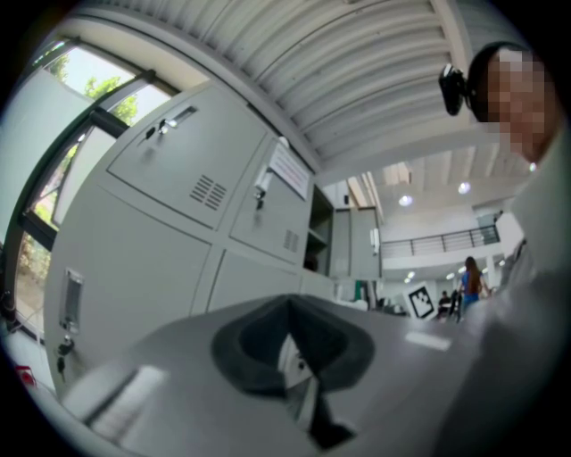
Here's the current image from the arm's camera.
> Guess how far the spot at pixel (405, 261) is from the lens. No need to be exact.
453 cm
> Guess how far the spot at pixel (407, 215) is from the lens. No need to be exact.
472 cm
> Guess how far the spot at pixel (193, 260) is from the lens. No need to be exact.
26 cm
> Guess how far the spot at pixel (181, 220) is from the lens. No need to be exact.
24 cm
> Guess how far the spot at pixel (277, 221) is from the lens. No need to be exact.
44 cm
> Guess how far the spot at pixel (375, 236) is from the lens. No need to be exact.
66 cm
